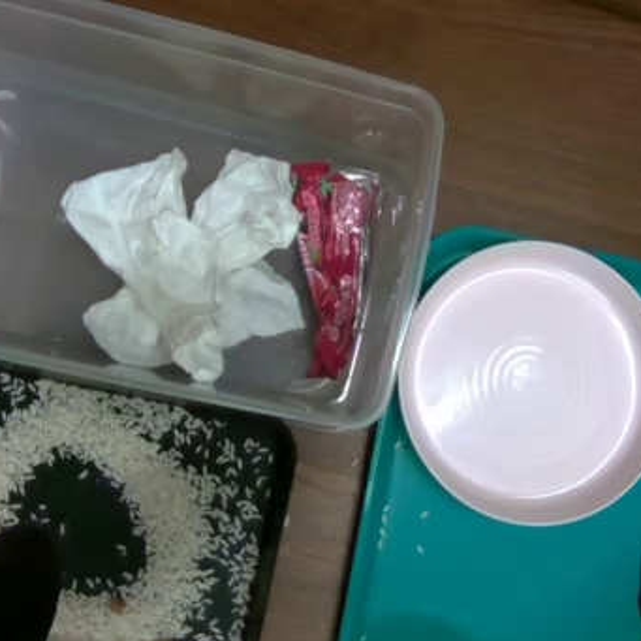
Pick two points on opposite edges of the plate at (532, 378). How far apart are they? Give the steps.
Real size ≈ 18.5 cm
Opposite edges: (534, 243), (534, 523)
Size in pixels = 523 - 243 = 280 px
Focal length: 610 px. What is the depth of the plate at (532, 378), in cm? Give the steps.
Depth = focal length × real size / size in pixels = 610 × 18.5 / 280 = 40.3 cm
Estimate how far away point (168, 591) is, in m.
0.379
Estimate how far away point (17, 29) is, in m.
0.342
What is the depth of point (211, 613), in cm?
38.1
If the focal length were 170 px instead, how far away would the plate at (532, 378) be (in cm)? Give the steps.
Depth = focal length × real size / size in pixels = 170 × 18.5 / 280 = 11.2 cm
